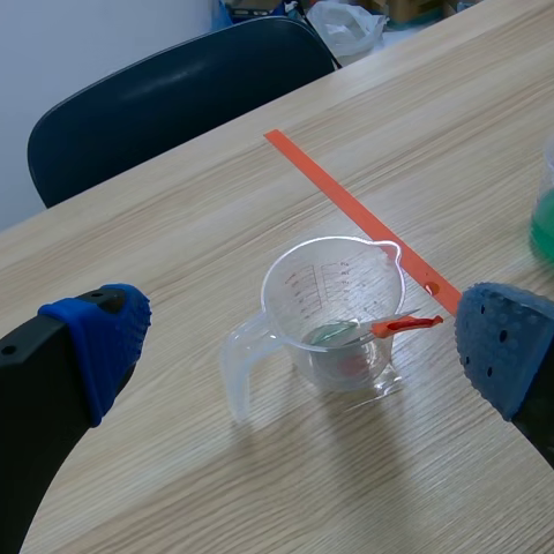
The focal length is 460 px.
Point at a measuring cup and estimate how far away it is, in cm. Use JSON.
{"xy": [334, 279], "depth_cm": 34.5}
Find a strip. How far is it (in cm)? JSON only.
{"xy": [416, 266], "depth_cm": 39.8}
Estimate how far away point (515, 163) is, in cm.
45.3
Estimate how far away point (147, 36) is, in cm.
136.6
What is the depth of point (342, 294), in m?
0.356
